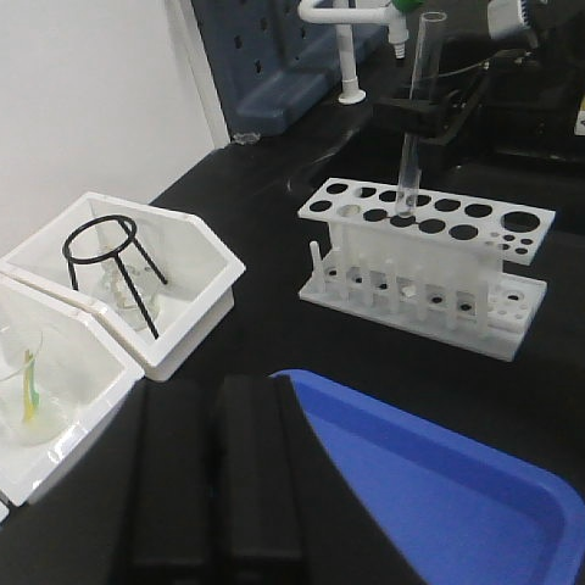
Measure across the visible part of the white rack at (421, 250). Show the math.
True size ≈ 13.7 cm
Endpoints: (407, 331), (432, 191)
Size in the image = √((432 − 407)² + (331 − 191)²) = 142 px
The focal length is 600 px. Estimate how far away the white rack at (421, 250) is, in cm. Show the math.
Depth = focal length × true size ÷ size in the image = 600 × 13.7 ÷ 142 = 57.9 cm
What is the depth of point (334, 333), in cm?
61.4
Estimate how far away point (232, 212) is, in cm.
83.5
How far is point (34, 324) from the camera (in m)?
0.623
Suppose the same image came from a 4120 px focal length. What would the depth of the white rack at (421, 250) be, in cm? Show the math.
Depth = focal length × true size ÷ size in the image = 4120 × 13.7 ÷ 142 = 397.5 cm
